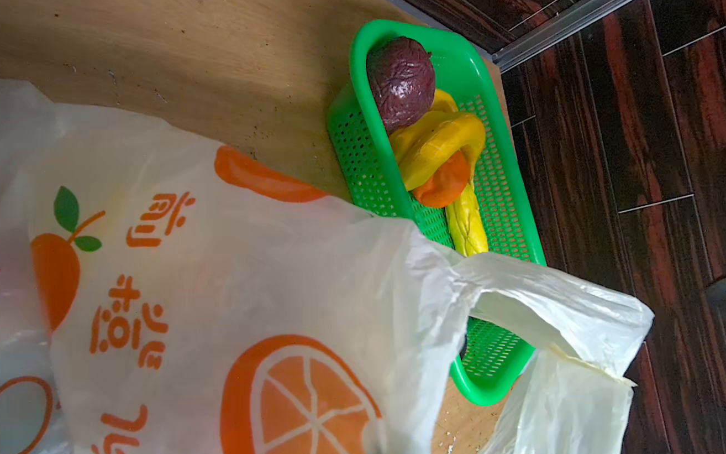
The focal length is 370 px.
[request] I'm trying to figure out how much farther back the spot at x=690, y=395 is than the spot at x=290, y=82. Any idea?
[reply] Around 6.8 inches deeper.
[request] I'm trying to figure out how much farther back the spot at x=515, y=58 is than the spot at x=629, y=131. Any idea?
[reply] Around 5.7 inches deeper.
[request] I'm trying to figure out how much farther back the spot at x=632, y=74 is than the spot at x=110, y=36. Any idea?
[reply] Around 13.4 inches deeper.
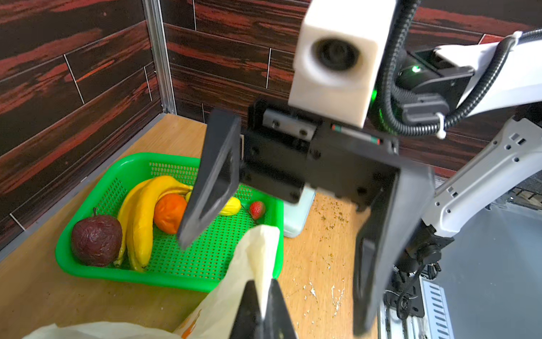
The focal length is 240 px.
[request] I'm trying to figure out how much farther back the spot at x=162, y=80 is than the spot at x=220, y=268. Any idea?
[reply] Around 11.5 inches deeper.
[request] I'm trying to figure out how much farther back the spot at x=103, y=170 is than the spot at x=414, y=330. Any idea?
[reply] Around 6.9 inches deeper.
